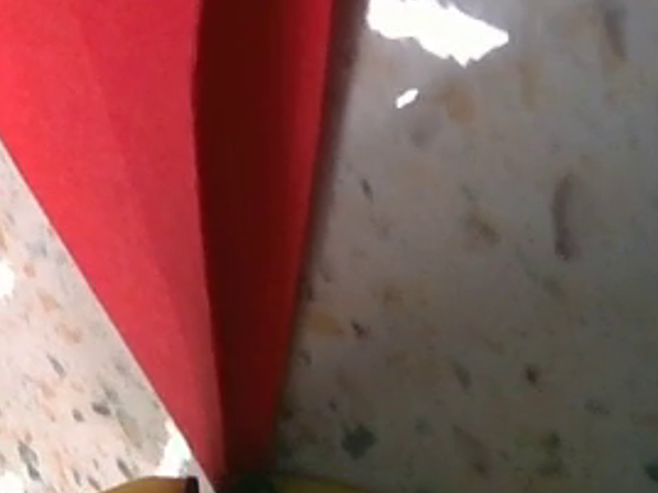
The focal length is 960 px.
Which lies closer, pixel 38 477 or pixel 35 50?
pixel 35 50

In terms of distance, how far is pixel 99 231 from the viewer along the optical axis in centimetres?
8.6

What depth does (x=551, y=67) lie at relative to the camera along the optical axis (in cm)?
6.1

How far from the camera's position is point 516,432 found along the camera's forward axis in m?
0.076

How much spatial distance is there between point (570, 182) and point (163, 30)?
3.1cm

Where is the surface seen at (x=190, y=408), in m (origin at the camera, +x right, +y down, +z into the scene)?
(-0.013, 0.015, 0.090)

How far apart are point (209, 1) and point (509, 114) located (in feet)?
0.072

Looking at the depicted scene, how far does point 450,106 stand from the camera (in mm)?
66

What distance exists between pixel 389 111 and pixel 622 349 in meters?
0.023

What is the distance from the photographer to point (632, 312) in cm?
6.7

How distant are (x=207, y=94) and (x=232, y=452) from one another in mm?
36

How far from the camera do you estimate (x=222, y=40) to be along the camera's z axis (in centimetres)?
6.8

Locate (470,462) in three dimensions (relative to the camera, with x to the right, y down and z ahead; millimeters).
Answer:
(11, 17, 80)

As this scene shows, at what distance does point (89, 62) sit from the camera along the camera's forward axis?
0.076 meters

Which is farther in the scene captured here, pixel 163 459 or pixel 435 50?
pixel 163 459

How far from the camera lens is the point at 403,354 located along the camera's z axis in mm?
78

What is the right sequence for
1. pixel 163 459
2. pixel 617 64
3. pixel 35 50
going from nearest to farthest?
pixel 617 64 → pixel 35 50 → pixel 163 459

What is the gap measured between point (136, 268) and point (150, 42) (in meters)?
0.022

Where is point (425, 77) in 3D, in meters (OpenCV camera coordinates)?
(0.006, -0.012, 0.066)

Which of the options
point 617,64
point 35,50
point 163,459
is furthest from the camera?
point 163,459

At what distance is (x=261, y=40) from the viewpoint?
67 mm

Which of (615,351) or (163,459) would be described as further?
(163,459)
